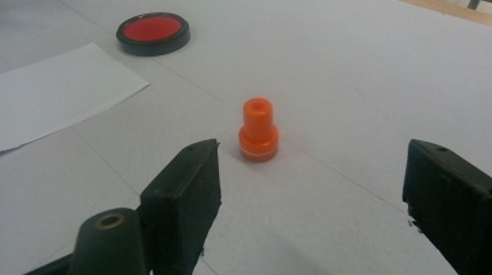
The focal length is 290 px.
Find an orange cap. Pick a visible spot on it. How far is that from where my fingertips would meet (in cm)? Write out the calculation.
Where the fingertips would meet: at (309, 159), depth ≈ 11.2 cm
Orange cap: at (260, 132), depth ≈ 17.9 cm
Ahead = object depth − fingertip depth = 17.9 − 11.2 = 6.7 cm
Right of the fingertips ≈ -2.5 cm
Down from the fingertips ≈ -1.2 cm
Distance = √(ahead² + right² + down²) = √(6.7² + (-2.5)² + (-1.2)²) = 7.3 cm
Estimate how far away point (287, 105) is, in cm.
23.3
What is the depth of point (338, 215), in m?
0.17
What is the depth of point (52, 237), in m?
0.15
